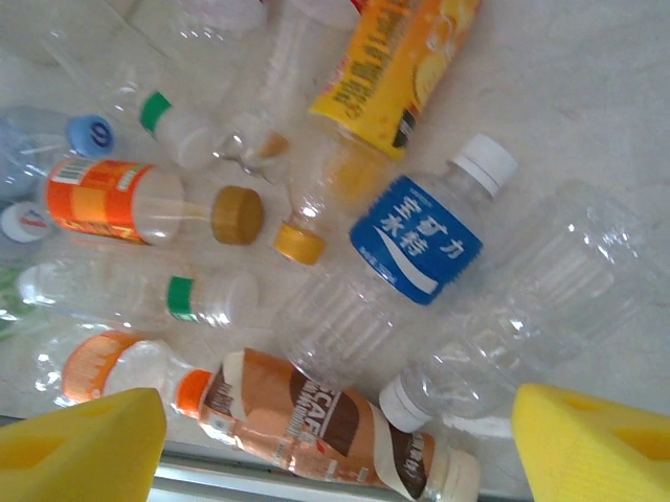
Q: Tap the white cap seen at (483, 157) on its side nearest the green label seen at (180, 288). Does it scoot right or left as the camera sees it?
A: right
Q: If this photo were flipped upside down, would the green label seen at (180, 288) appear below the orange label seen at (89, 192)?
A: no
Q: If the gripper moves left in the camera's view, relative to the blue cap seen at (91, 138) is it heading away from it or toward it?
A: toward it
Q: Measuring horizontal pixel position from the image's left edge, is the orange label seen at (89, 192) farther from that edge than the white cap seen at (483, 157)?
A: no
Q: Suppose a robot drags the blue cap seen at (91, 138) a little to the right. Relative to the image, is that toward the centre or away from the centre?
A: toward the centre
